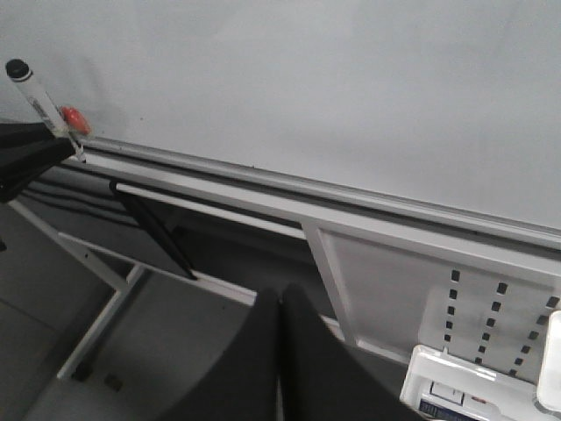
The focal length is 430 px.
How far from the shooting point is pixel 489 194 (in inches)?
11.37

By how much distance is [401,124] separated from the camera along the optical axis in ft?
0.885

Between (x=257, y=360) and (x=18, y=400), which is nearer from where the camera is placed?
(x=257, y=360)

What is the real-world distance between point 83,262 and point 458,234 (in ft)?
3.258

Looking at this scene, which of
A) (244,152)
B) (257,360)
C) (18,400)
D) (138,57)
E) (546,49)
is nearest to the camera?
(257,360)

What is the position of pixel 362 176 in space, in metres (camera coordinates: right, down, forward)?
(0.060, -0.019, 0.330)

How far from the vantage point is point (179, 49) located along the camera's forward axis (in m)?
0.301

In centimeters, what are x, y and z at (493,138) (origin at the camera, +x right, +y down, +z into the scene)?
(12.1, -3.6, 24.9)

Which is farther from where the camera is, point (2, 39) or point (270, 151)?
point (2, 39)

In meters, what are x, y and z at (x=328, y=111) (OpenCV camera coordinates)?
(0.030, -0.060, 0.288)

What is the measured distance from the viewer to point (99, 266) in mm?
1141

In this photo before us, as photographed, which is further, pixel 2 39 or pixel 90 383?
pixel 90 383

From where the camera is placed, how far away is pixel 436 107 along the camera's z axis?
0.248 metres

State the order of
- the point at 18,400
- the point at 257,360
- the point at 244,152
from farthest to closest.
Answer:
the point at 18,400, the point at 244,152, the point at 257,360

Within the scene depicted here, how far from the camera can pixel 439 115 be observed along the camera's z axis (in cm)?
25.2

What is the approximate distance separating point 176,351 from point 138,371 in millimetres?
107

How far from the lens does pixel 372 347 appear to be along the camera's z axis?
678mm

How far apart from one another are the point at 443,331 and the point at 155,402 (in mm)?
830

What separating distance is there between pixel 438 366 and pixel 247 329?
567mm

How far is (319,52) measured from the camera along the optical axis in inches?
9.91

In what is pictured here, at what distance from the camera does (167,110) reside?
0.370m

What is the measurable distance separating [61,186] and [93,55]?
0.383m

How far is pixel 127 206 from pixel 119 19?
0.365m
